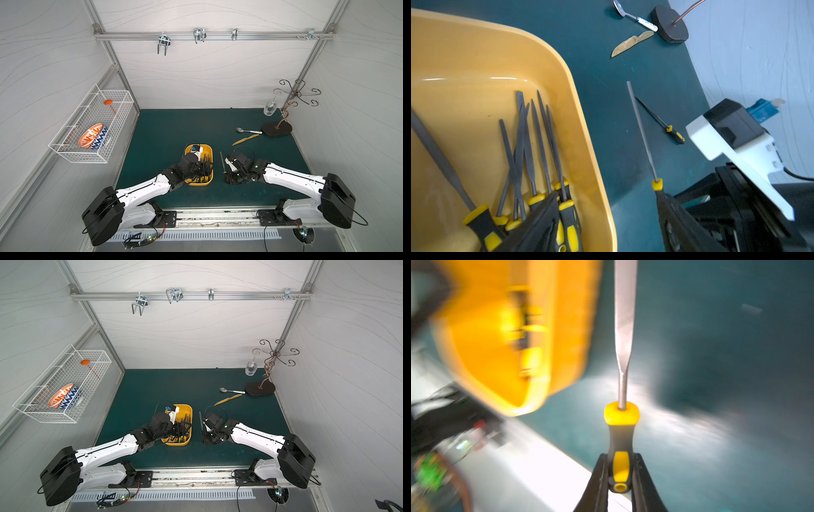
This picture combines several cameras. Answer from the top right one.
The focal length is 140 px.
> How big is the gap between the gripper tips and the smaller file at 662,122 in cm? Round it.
27
